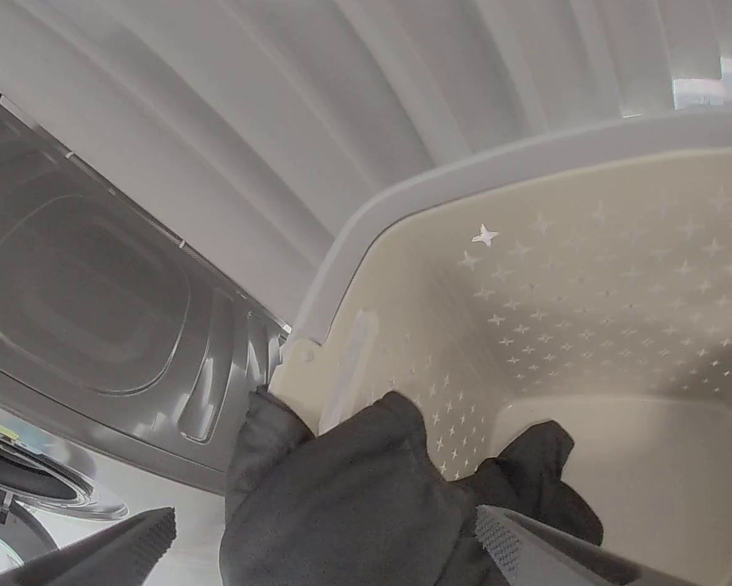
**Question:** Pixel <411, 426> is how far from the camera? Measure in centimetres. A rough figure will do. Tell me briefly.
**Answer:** Seen from the camera, pixel <411, 426> lies at a depth of 17 centimetres.

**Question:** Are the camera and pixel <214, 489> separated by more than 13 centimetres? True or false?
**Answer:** true

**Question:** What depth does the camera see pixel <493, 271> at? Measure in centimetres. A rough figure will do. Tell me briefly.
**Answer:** Relative to the camera, pixel <493, 271> sits at a depth of 26 centimetres.

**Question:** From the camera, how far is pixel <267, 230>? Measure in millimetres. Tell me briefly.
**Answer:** Pixel <267, 230> lies at roughly 628 millimetres from the camera.

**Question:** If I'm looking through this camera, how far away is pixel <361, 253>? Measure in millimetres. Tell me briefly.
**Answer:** The range from the camera to pixel <361, 253> is 239 millimetres.

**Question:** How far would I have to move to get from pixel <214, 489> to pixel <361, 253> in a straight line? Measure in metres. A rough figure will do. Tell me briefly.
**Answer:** Pixel <214, 489> and pixel <361, 253> are 0.33 metres apart.

